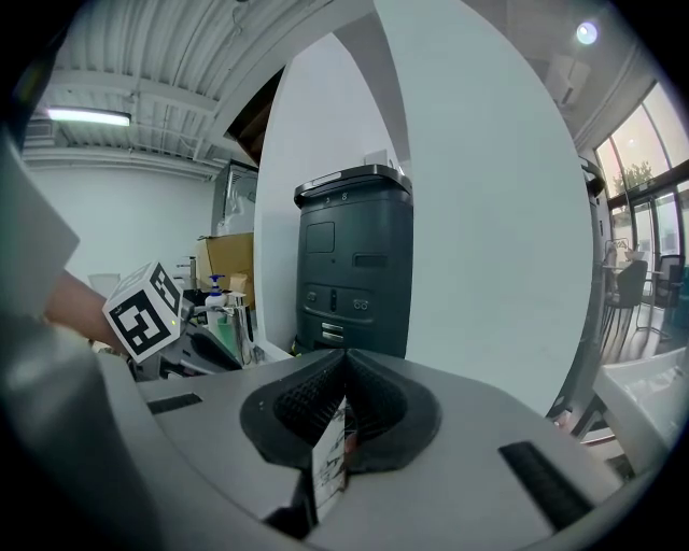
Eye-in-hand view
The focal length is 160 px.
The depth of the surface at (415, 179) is 0.166m.
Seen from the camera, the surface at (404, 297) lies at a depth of 0.543m.
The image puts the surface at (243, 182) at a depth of 1.433m.
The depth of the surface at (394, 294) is 0.536m.
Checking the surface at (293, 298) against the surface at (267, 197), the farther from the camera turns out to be the surface at (293, 298).
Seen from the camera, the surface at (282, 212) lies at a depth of 0.869m.
